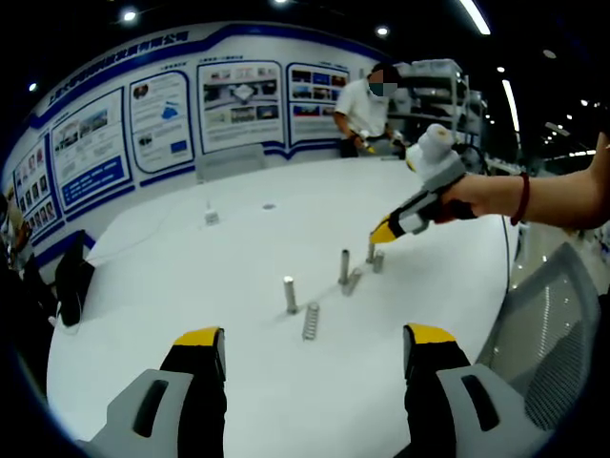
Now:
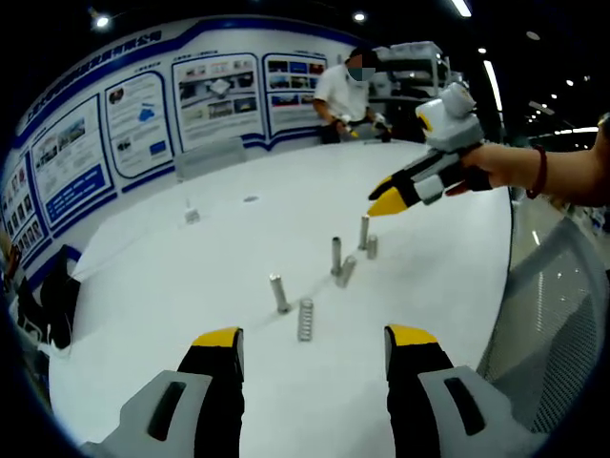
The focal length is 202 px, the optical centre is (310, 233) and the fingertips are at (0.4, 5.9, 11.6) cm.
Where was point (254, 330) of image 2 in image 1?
[263, 328]
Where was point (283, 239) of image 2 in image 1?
[296, 246]
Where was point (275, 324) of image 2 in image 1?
[283, 324]
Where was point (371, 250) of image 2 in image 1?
[376, 264]
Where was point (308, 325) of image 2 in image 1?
[313, 326]
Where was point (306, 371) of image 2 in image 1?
[307, 367]
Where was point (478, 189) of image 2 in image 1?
[465, 218]
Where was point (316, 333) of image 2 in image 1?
[321, 334]
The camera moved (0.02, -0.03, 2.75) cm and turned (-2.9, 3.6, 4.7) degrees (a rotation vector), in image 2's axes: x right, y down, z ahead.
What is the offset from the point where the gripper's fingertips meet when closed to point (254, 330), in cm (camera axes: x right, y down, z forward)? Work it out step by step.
Match in image 1: (263, 328)
Lens distortion: too large to triangulate
Estimated depth ≈ 21.3 cm
Right of the camera ≈ -6.5 cm
Down from the camera ≈ 11.4 cm
From the fingertips = (right, down, depth) - fingertips = (-6.5, 11.4, 21.3) - (0.4, 5.9, 11.6) = (-6.9, 5.5, 9.7) cm
Between the fingers? no
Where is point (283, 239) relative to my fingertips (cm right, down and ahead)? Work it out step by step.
Match in image 1: (296, 246)
Lens distortion: small
Without the rotation = (296, 246) rotated by (2.9, -3.6, -4.7) degrees = (284, 237)
Shift in y = 237 - 239 = -2 px, too small to triangulate
Estimated depth ≈ 36.9 cm
Right of the camera = (x - centre x) * depth / focal length = (283 - 310) * 36.9 / 202 = -4.9 cm
Down from the camera = (y - centre y) * depth / focal length = (239 - 233) * 36.9 / 202 = 1.1 cm
From the fingertips = (right, down, depth) - fingertips = (-4.9, 1.1, 36.9) - (0.4, 5.9, 11.6) = (-5.3, -4.8, 25.3) cm
Between the fingers? no
